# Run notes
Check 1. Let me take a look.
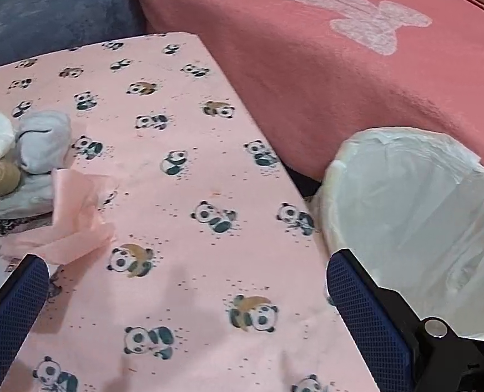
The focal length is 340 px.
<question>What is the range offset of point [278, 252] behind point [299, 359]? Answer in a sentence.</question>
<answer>Point [278, 252] sits deeper in the scene than point [299, 359], by 5.1 cm.</answer>
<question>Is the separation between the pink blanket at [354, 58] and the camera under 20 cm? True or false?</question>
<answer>False.</answer>
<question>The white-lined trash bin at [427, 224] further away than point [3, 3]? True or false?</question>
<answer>False.</answer>
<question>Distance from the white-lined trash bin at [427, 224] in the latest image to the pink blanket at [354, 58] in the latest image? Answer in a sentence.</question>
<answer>The segment joining the pink blanket at [354, 58] in the latest image and the white-lined trash bin at [427, 224] in the latest image has a length of 24.1 cm.</answer>
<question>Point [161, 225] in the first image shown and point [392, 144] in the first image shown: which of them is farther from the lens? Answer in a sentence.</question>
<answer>Given point [161, 225] in the first image shown and point [392, 144] in the first image shown, the farther one from the lens is point [392, 144] in the first image shown.</answer>
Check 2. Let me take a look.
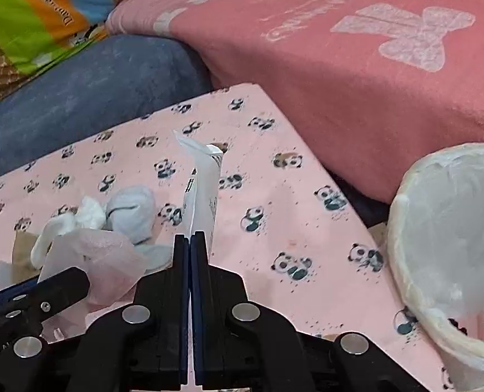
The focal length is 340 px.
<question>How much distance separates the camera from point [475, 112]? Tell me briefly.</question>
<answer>The z-distance from the camera to point [475, 112] is 34.7 cm.</answer>
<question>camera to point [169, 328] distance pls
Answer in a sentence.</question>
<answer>Judging by eye, point [169, 328] is 8.2 cm from the camera.</answer>
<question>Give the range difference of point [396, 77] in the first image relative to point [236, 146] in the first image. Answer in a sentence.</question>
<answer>Point [396, 77] in the first image is farther from the camera than point [236, 146] in the first image by 5.2 cm.</answer>
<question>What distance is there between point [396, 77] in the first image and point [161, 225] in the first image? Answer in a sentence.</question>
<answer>A string stretched from point [396, 77] in the first image to point [161, 225] in the first image would measure 33.7 cm.</answer>
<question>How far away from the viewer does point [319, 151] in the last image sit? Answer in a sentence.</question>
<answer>Point [319, 151] in the last image sits 61.9 cm from the camera.</answer>
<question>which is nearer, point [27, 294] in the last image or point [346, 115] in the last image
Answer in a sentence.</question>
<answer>Between point [27, 294] in the last image and point [346, 115] in the last image, the one that comes first in depth is point [27, 294] in the last image.</answer>
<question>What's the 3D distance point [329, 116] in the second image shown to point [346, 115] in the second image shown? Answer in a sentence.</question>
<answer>The real-world distance between point [329, 116] in the second image shown and point [346, 115] in the second image shown is approximately 3.7 cm.</answer>
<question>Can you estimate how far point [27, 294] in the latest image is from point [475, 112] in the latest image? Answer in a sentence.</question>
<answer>Going straight from point [475, 112] in the latest image to point [27, 294] in the latest image covers 46.6 cm.</answer>
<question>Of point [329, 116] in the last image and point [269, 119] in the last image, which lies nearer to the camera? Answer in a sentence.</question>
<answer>Point [329, 116] in the last image and point [269, 119] in the last image differ in depth, and the closer of them is point [269, 119] in the last image.</answer>
